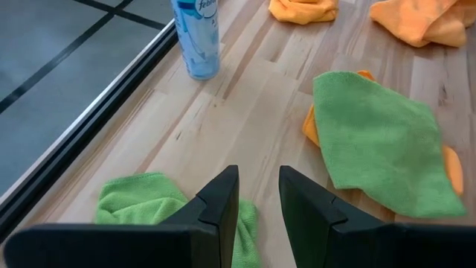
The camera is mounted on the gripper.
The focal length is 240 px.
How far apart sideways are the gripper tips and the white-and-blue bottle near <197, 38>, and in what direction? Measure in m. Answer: 0.069 meters left.
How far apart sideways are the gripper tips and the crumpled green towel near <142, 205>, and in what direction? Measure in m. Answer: 0.122 meters left.
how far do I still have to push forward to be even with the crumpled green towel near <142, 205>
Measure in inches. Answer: 5.3 inches.
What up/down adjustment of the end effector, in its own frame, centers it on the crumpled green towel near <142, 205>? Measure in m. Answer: 0.113 meters down.
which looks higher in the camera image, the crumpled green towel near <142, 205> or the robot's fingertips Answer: The robot's fingertips.
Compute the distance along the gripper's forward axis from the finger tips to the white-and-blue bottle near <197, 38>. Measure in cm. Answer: 25.6 centimeters.
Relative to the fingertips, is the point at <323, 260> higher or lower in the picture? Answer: Lower.
